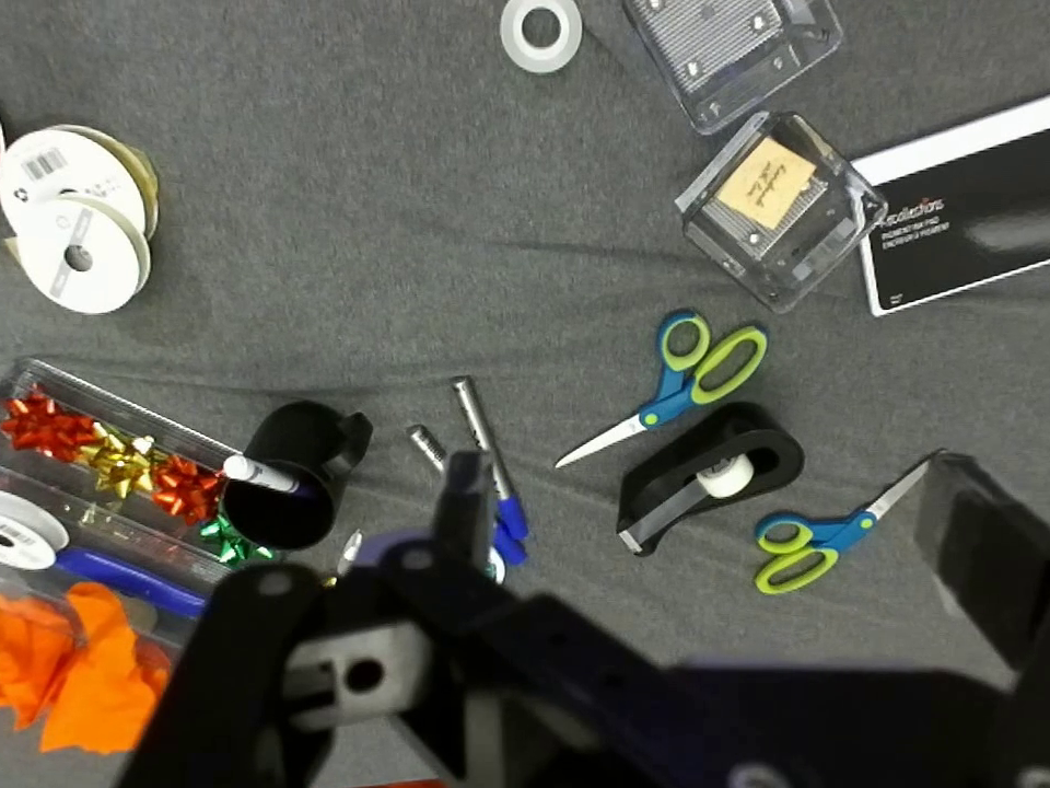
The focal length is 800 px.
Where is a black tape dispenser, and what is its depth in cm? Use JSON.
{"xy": [735, 458], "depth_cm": 65.2}
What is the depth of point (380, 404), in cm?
66.8
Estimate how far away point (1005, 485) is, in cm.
73.8
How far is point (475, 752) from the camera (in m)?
0.099
